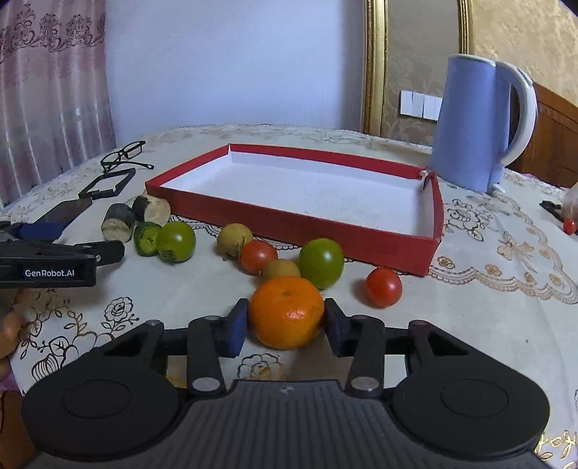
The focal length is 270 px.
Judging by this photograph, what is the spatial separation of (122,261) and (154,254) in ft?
0.110

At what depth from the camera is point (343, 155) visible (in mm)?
364

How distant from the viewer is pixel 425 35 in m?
0.643

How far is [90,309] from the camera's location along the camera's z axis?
168 mm

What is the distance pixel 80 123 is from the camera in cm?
94.5

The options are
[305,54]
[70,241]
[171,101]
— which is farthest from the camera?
[171,101]

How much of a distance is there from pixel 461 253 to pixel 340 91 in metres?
0.899

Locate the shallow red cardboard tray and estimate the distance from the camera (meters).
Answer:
(306, 227), 0.217 meters

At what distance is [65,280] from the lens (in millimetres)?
121

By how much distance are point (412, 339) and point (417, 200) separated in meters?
0.280

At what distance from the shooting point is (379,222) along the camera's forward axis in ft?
0.889

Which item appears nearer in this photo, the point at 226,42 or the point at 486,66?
the point at 486,66

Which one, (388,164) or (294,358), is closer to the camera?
(294,358)

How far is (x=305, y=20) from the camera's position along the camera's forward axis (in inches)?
30.25

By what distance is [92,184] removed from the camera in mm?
404

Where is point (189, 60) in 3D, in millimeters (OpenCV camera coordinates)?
(-411, -771, 912)

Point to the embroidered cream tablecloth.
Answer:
[487,306]

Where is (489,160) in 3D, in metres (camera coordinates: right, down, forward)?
(0.333, -0.132, 0.335)

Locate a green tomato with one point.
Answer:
[321,263]

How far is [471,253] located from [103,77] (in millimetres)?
1581

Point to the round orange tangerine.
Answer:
[287,311]
